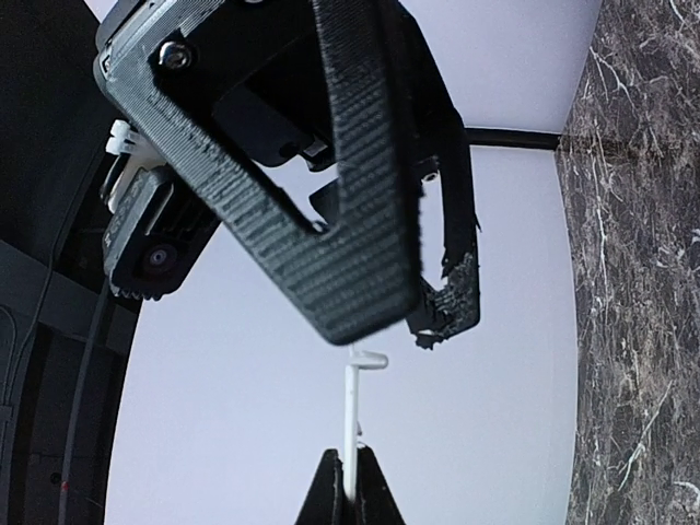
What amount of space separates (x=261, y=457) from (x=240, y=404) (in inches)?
4.52

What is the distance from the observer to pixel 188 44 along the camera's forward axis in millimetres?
62

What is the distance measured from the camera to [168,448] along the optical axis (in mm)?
673

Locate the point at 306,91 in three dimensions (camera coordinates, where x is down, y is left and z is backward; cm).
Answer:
(-5.5, 1.1, -11.0)

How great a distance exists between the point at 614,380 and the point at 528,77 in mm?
585

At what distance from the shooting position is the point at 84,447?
7.518 ft

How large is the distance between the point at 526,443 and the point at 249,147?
653 mm

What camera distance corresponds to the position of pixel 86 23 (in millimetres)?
2002

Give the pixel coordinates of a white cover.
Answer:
(352, 405)

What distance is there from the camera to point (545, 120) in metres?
0.730

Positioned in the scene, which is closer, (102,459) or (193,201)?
(193,201)

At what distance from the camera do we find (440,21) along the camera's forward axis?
0.566 m

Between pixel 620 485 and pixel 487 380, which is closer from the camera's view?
pixel 620 485

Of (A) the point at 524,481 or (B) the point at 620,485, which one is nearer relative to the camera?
(B) the point at 620,485

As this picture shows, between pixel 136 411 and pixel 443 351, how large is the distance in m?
0.680

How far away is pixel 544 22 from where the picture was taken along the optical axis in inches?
19.89

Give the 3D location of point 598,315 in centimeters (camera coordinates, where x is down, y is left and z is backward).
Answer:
(7.9, -39.7, -48.0)

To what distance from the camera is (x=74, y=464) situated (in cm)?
218.4
